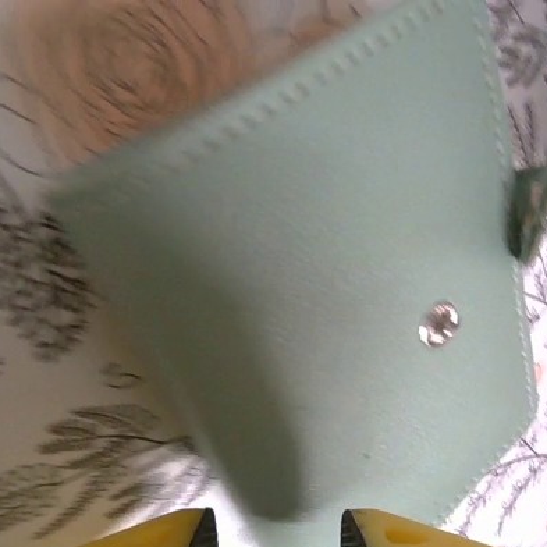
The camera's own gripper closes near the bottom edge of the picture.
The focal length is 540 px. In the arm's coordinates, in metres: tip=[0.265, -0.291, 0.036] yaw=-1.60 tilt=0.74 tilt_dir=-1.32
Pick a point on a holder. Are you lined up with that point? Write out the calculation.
Holder: pixel (334, 279)
Where the gripper would land, going straight down: (266, 524)
Offset right in the picture ≈ 0.009 m
Offset up in the picture ≈ 0.044 m
Picture right, in the arm's axes = (cos(yaw), sin(yaw)) = (cos(-1.60), sin(-1.60)) = (-0.029, -1.000)
Picture up, in the arm's axes = (-sin(yaw), cos(yaw)) = (1.000, -0.029)
Move = offset right × picture right + offset up × picture up = 0.009 × (-0.029, -1.000) + 0.044 × (1.000, -0.029) = (0.044, -0.010) m
Target = tip + move = (0.265, -0.291) + (0.044, -0.010) = (0.309, -0.301) m
Distance to move = √(0.044² + (-0.010)²) = 0.045 m
Lined up (within 0.02 m)? 0.045 ≥ 0.02, so no
